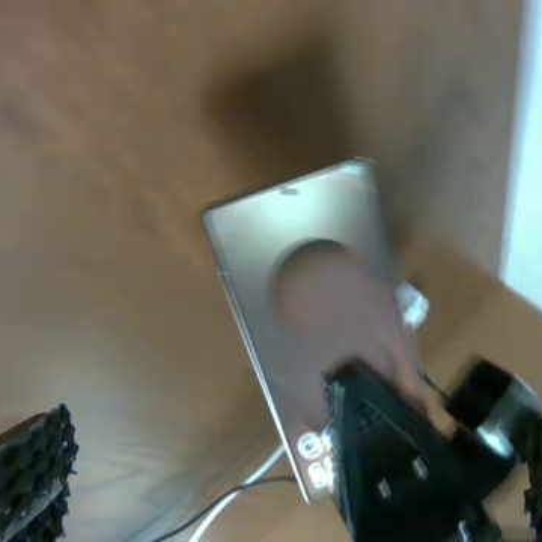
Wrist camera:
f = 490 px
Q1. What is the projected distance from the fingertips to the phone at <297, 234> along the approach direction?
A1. Still 12.7 centimeters.

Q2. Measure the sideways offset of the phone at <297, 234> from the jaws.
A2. That's 0.6 centimeters left.

